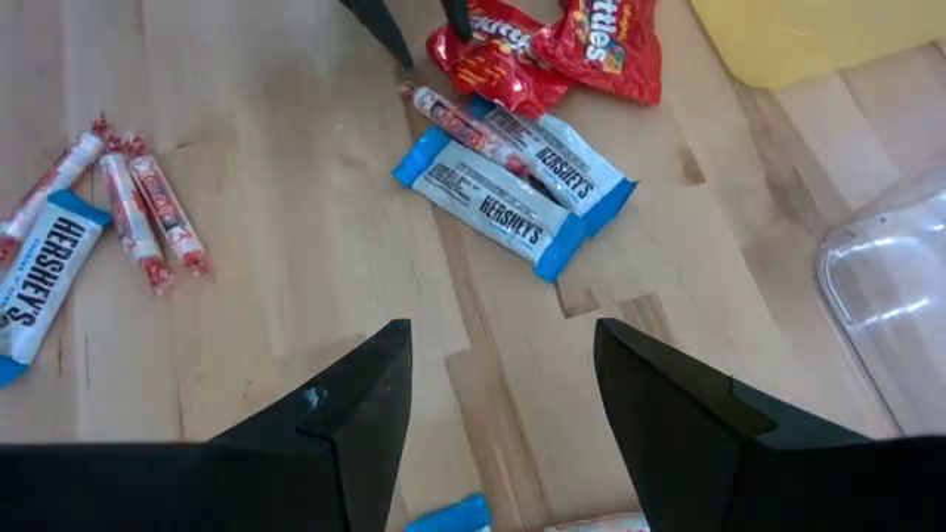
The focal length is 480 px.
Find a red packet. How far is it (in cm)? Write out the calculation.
Location: (599, 46)
Endpoints: (535, 52), (659, 52)
Apparent size = 659 - 535 = 124 px
True size: about 6.5 cm
Depth = focal length * true size / apparent size = 480 * 6.5 / 124 = 25.2 cm
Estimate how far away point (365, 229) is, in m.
0.231
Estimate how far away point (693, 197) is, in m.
0.228
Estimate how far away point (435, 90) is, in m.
0.252
